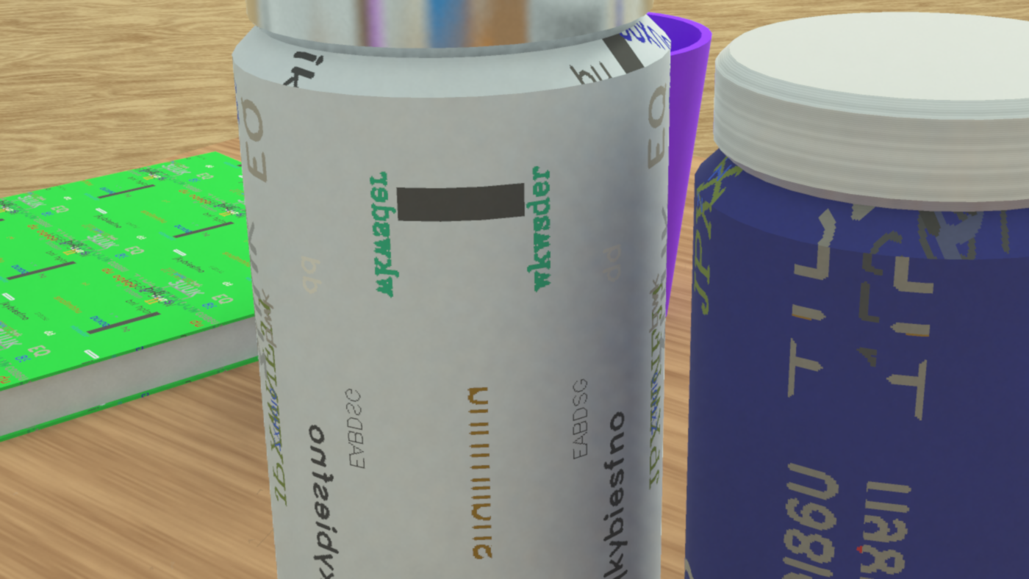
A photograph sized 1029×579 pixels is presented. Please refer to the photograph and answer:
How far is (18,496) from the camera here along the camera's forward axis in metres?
0.38

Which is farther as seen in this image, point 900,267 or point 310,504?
point 310,504

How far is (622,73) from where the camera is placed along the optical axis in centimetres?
24.6

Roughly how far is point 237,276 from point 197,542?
13.7 centimetres

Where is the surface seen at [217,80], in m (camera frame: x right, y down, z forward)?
(-0.624, -0.439, 3.217)

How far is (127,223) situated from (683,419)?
22.2 cm

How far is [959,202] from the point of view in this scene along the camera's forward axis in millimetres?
199

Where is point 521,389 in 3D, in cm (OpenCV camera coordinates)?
(0.1, 1.7, 25.5)

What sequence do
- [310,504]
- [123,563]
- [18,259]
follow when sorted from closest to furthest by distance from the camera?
[310,504] < [123,563] < [18,259]

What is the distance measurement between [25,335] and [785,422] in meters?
0.29

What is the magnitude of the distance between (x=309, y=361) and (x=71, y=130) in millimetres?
3094

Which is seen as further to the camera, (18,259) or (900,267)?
(18,259)

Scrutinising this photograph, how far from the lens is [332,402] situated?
261 mm

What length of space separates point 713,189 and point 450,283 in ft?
0.15

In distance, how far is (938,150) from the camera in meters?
0.20

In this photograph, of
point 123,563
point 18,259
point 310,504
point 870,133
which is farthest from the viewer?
point 18,259

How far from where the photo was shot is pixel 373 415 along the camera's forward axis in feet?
0.84

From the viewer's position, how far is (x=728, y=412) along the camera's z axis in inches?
8.92

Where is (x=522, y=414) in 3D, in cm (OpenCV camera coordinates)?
(0.1, 2.1, 25.6)

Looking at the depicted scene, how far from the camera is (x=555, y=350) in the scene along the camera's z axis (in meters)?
0.26

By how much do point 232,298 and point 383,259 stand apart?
227mm

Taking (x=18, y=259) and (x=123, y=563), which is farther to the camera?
(x=18, y=259)

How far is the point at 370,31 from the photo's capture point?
0.24m
